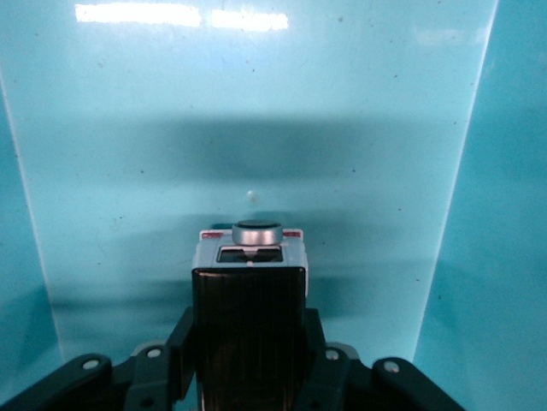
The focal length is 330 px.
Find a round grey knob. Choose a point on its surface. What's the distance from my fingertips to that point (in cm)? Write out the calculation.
Where the fingertips would meet: at (253, 327), depth ≈ 16.4 cm
Round grey knob: at (257, 232), depth ≈ 13.5 cm
Ahead = object depth − fingertip depth = 13.5 − 16.4 = -2.9 cm
Right of the fingertips ≈ 0.4 cm
Down from the fingertips ≈ -4.9 cm
Straight-line distance = √(ahead² + right² + down²) = √((-2.9)² + 0.4² + (-4.9)²) = 5.7 cm
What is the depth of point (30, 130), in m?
0.146
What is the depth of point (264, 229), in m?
0.135
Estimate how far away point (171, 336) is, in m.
0.130
